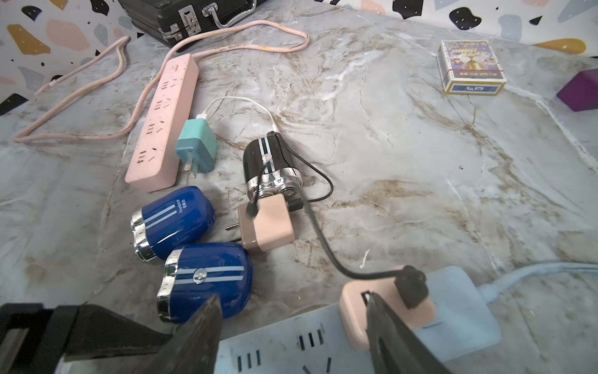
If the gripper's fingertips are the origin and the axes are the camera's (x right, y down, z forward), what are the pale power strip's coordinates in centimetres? (-15.3, -6.6, 12.9)
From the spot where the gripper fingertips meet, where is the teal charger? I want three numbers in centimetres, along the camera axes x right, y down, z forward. (-10.5, -9.2, 12.9)
